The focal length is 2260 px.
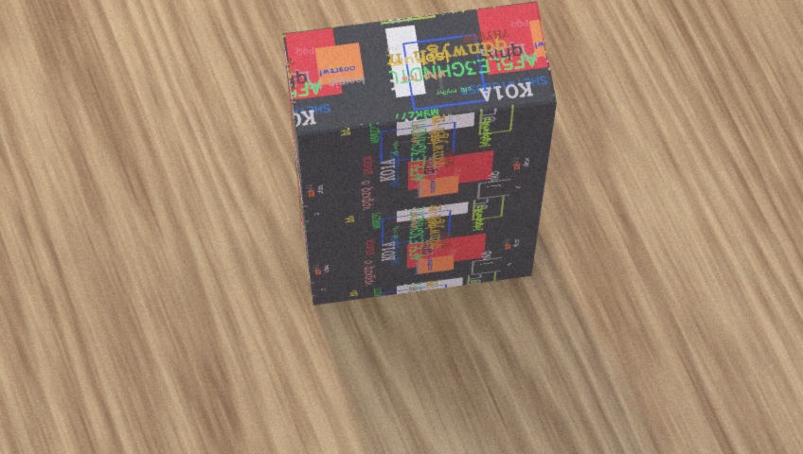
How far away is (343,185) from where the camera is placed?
0.84 metres

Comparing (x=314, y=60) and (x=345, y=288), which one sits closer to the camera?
(x=314, y=60)

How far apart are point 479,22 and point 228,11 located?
0.716ft

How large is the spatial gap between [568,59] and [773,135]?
0.313 ft

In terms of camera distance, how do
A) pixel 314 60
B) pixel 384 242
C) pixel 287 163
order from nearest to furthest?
1. pixel 314 60
2. pixel 384 242
3. pixel 287 163

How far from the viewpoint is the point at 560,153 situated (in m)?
0.98

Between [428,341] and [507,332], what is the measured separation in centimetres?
3.3

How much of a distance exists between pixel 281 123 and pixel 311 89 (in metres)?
0.18

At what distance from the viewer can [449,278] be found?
943mm

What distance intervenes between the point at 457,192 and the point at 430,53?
7.3 cm

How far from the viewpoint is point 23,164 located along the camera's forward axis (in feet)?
3.20

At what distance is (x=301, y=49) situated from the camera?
810 millimetres

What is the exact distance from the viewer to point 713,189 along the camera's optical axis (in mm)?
971

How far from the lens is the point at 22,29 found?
3.283 feet

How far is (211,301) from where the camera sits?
0.95m

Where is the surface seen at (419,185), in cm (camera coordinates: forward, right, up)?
(85.2, 0.7, 1.6)

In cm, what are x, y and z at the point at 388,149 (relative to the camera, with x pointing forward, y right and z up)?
(81.9, -0.5, 2.8)

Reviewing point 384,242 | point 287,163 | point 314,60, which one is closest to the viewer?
point 314,60

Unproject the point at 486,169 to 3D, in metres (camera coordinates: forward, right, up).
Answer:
(0.847, 0.032, 0.021)

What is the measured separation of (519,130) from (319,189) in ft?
0.26

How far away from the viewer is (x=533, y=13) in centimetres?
81.6

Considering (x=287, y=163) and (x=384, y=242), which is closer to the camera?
(x=384, y=242)

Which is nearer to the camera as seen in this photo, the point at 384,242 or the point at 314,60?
the point at 314,60
